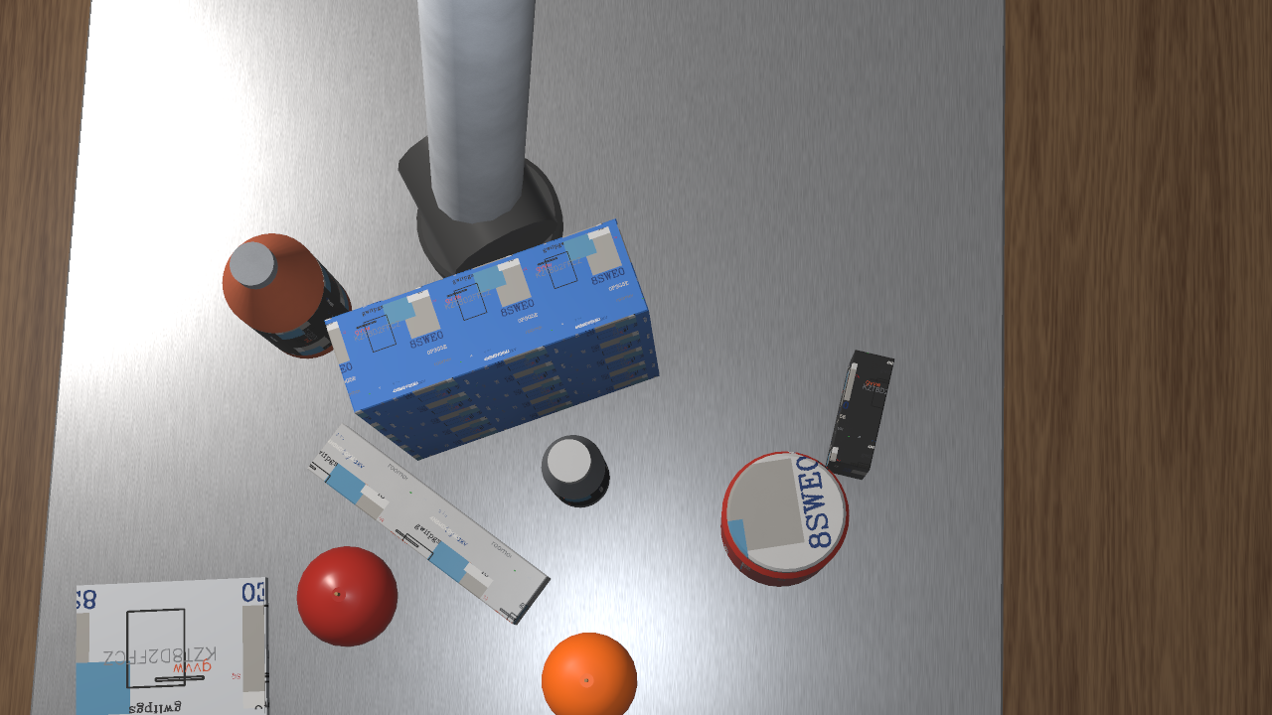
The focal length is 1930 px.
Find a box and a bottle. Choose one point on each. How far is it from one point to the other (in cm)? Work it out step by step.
Box: pixel (860, 414), depth ≈ 138.2 cm
Bottle: pixel (284, 294), depth ≈ 133.1 cm
Offset in the image plane ≈ 41.2 cm
Depth offset = 138.2 − 133.1 = 5.1 cm
Distance = √(offset in the image plane² + depth offset²) = √(41.2² + 5.1²) = 41.5 cm
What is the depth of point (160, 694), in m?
1.429
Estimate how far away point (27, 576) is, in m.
2.225
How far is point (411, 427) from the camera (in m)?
1.316
